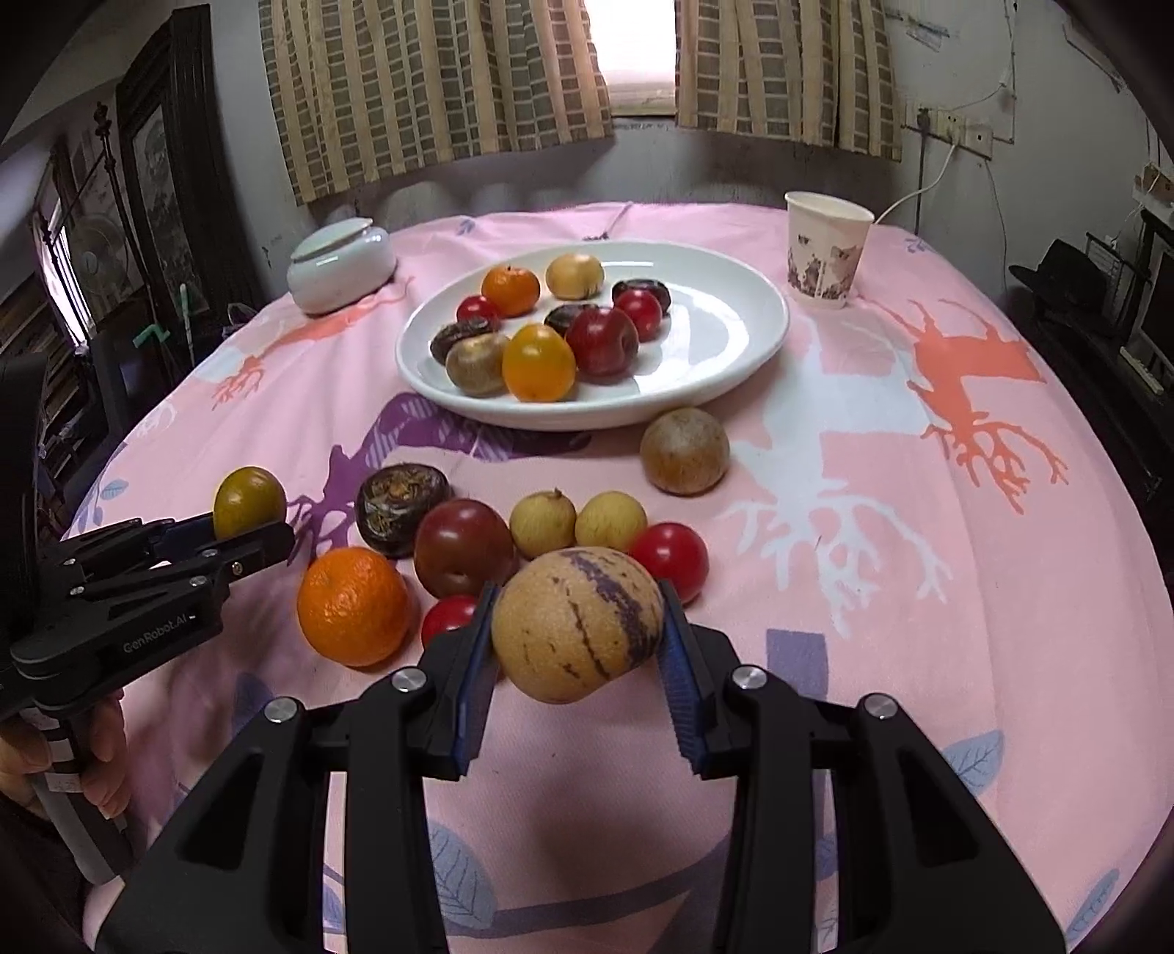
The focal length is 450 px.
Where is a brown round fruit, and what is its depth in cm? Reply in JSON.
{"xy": [682, 445], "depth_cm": 18.5}
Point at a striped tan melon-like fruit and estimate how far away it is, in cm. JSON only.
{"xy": [577, 621], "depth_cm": 8.8}
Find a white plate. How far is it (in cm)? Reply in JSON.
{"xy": [727, 323], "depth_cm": 28.4}
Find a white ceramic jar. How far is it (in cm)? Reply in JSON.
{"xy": [348, 260], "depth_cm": 40.6}
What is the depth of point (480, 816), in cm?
11.4
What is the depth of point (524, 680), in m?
0.09
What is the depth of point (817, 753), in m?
0.06
